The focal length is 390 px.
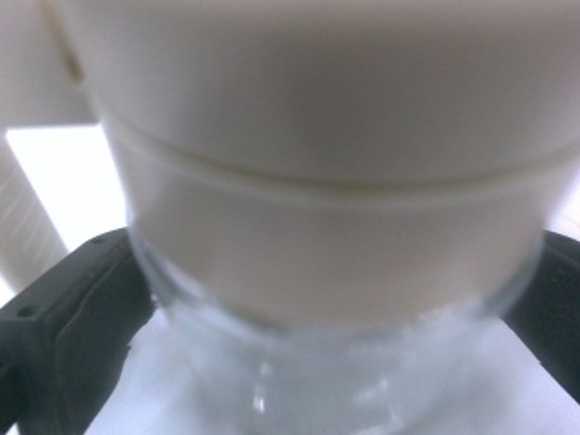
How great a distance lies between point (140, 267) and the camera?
0.083m

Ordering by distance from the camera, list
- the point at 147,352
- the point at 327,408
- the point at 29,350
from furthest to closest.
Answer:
the point at 147,352
the point at 327,408
the point at 29,350

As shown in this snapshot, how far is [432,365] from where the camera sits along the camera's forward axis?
10.3cm

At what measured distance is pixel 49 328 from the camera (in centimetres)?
5.7

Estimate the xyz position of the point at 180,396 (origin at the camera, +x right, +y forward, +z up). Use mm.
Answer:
(-32, 113, -52)

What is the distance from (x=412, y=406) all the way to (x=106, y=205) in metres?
0.142

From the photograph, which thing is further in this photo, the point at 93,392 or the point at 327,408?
the point at 327,408

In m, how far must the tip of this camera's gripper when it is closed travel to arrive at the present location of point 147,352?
0.066

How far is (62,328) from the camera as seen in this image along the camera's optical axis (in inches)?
2.32

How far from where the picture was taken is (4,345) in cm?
5.6

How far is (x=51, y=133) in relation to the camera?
0.684ft

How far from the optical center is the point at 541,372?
0.121m

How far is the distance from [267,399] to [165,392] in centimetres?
3.9

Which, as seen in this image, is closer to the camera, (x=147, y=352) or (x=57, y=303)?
(x=57, y=303)

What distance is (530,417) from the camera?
0.112 metres

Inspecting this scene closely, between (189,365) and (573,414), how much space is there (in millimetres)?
112

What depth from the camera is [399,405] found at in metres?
0.097

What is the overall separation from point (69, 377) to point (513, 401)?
4.60 inches

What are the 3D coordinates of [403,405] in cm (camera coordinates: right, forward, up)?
(2.8, 9.7, -4.6)

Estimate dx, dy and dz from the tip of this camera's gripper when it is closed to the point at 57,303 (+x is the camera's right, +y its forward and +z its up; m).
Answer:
(-0.044, -0.053, -0.007)

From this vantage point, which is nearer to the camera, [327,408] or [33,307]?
[33,307]

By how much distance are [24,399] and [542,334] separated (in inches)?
3.57

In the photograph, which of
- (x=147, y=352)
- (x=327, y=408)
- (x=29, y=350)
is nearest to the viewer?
(x=29, y=350)

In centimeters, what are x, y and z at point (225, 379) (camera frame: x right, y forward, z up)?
(-1.6, 9.8, -4.1)
